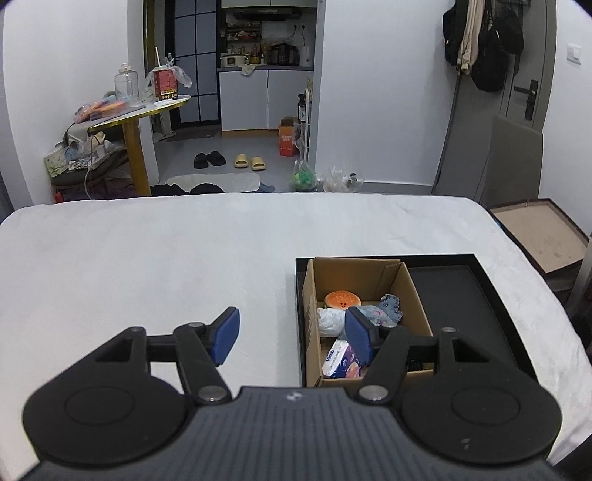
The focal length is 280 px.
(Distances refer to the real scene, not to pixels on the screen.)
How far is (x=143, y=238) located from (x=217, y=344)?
2.021ft

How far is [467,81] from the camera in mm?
1212

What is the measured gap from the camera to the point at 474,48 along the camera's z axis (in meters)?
0.901

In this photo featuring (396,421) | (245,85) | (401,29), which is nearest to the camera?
(396,421)

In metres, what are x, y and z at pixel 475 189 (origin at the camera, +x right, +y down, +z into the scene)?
(1.078, -0.333, 1.343)

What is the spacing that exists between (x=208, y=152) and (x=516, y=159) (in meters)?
2.302

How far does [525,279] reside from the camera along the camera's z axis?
0.502 m

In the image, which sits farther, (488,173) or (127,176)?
(127,176)

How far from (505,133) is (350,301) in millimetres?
905

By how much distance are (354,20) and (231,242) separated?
141.2 centimetres

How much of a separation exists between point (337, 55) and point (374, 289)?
139.3 cm

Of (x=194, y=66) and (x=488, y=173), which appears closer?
(x=488, y=173)

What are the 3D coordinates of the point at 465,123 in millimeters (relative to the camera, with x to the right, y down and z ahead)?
(1071, -761, 1342)

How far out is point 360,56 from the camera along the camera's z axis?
1254 mm

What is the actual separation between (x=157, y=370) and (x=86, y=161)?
1.327 metres

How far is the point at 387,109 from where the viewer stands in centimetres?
146.4

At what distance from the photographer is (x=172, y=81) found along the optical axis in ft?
2.917

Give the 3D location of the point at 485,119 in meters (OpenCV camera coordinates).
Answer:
(1.083, -0.710, 1.141)

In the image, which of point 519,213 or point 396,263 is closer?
point 396,263

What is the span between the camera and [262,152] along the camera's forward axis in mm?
2276

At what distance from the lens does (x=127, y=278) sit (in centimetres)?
50.0

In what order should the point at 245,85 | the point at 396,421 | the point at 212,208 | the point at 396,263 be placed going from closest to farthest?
the point at 396,421 < the point at 396,263 < the point at 212,208 < the point at 245,85

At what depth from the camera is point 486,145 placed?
1.181 metres
